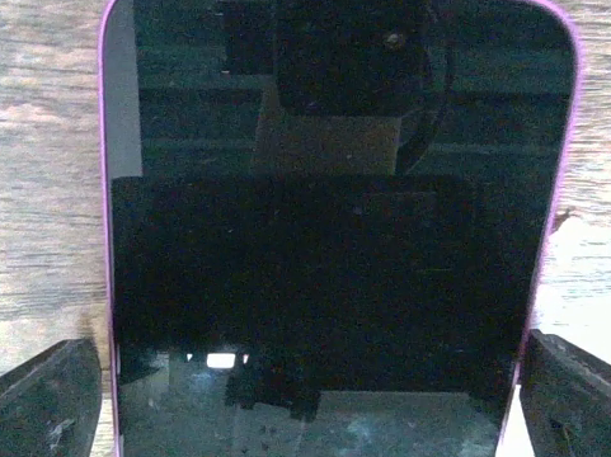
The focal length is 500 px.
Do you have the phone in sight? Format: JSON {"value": true}
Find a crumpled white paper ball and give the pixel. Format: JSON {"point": null}
